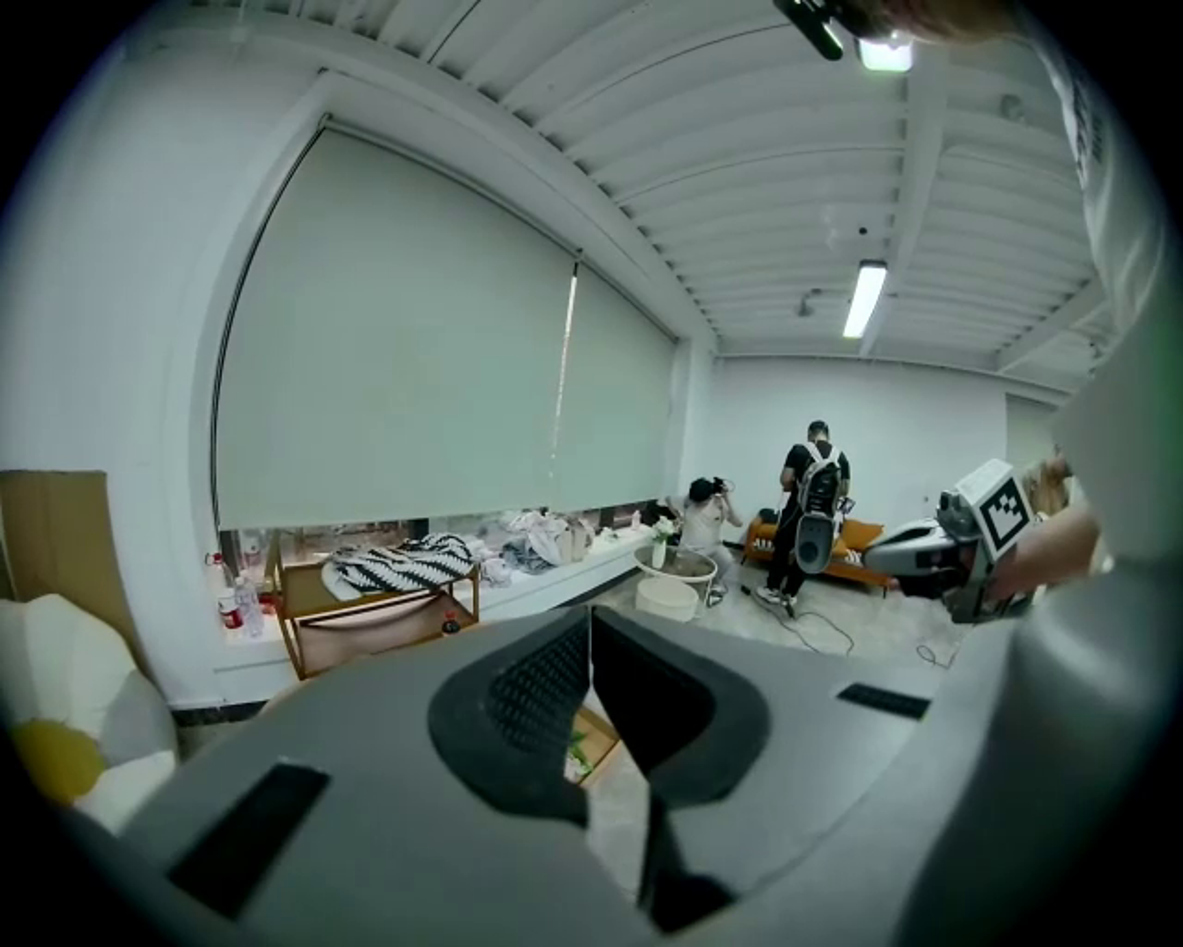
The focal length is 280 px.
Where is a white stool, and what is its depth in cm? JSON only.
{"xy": [658, 596], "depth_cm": 183.1}
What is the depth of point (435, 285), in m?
1.074
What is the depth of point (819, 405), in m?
2.817
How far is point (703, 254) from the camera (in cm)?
187.5
